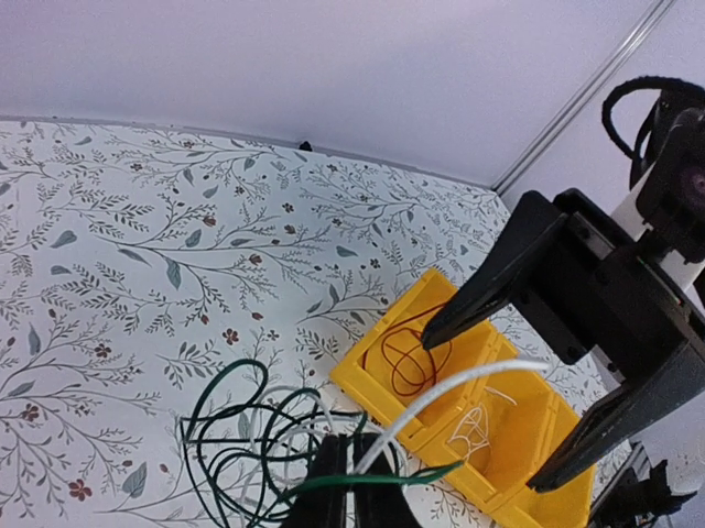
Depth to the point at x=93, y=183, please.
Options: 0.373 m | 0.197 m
0.373 m
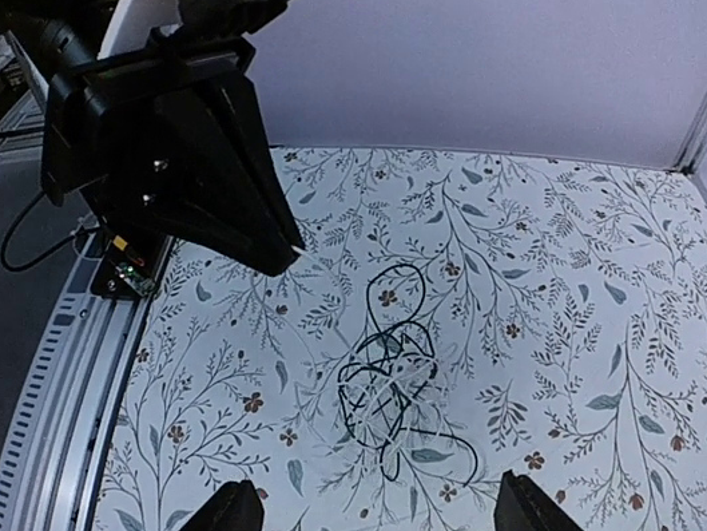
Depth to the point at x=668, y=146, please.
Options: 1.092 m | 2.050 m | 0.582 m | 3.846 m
0.582 m
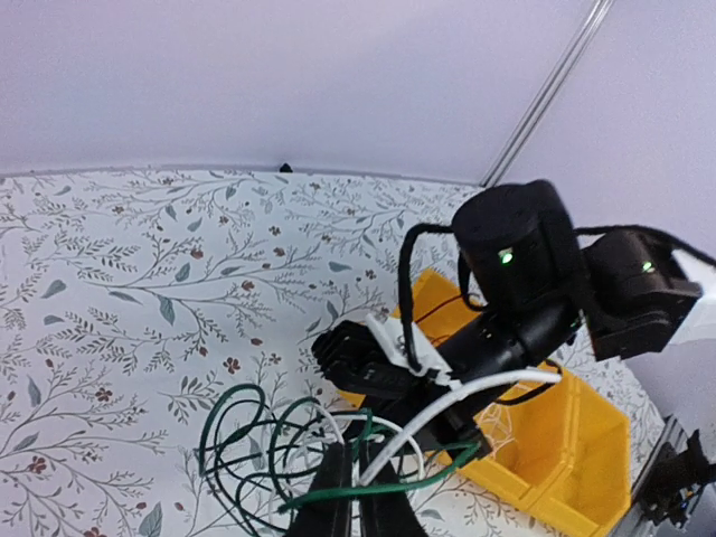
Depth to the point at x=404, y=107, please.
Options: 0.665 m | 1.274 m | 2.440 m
0.665 m
